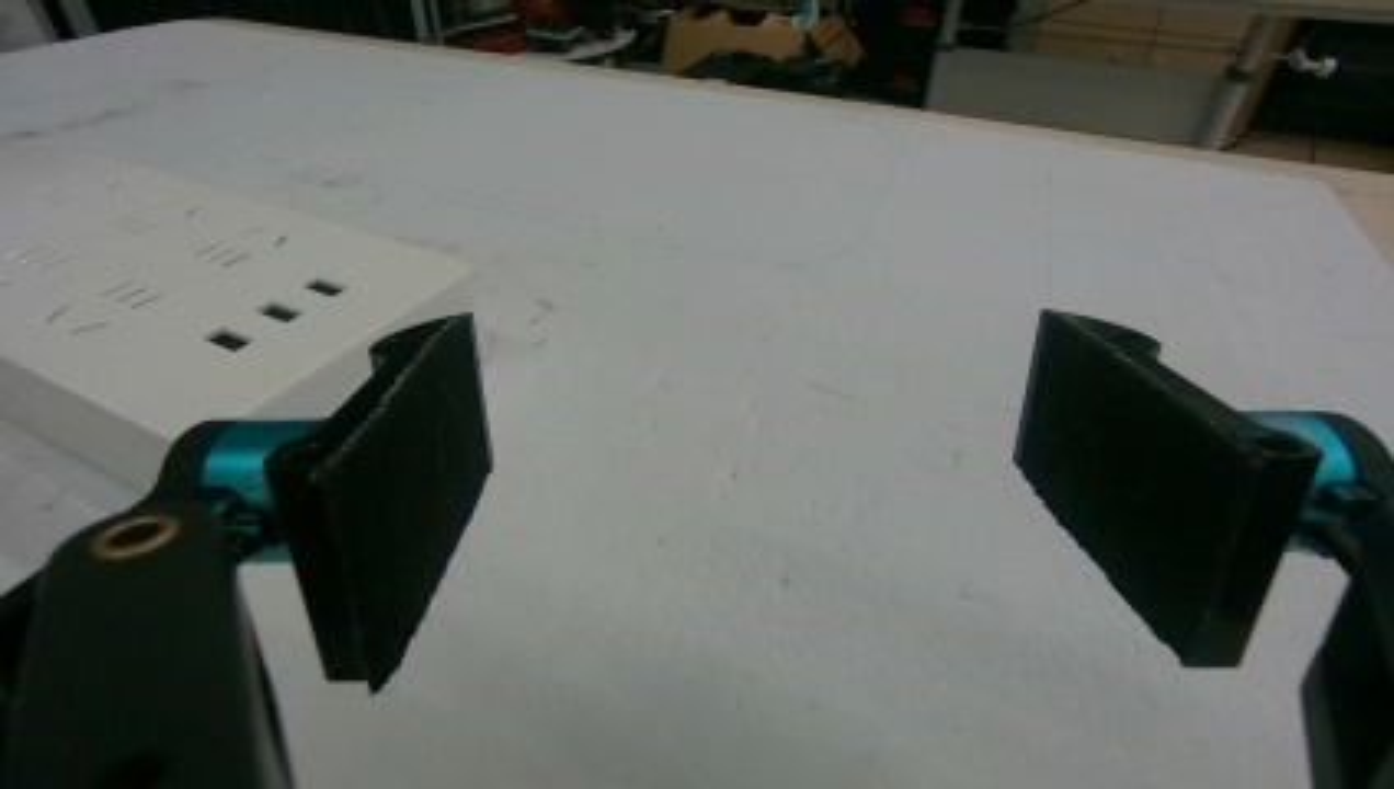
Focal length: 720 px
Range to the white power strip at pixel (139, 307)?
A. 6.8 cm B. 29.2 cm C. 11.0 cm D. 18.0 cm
D.
